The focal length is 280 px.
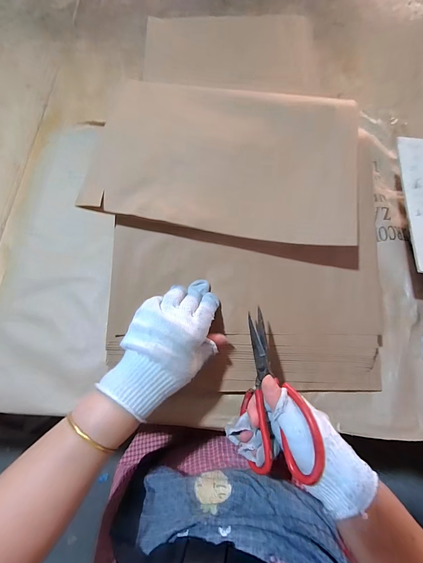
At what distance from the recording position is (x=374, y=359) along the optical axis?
1.288 ft

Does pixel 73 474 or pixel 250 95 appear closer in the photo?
pixel 73 474

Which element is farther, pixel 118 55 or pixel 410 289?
pixel 118 55

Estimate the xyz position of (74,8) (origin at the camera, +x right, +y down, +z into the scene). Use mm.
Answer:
(-343, -686, 700)

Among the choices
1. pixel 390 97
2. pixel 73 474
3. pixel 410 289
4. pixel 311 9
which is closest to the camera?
pixel 73 474

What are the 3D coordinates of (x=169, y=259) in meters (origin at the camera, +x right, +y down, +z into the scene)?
(-0.058, -0.030, 0.383)

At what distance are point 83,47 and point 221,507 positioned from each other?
907 mm

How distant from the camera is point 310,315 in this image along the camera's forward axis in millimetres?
395

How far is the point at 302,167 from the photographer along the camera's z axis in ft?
1.316

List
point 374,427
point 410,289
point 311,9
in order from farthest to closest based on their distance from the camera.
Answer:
point 311,9 > point 410,289 > point 374,427

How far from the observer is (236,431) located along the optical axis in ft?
1.007

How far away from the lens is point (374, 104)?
603mm

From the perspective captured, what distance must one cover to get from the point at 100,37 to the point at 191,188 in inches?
22.43

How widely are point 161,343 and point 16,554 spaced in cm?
20.8

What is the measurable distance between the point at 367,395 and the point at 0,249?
624 mm

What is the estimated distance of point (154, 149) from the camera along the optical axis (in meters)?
0.385

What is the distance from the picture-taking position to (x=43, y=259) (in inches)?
17.93

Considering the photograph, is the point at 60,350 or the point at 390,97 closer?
the point at 60,350

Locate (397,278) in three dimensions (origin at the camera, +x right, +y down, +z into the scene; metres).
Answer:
(0.302, -0.005, 0.454)

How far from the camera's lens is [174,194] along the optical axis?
0.375 meters

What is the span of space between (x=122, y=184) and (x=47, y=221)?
0.210 metres

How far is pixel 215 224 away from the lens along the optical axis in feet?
1.233

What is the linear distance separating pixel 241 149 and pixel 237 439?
38.2cm
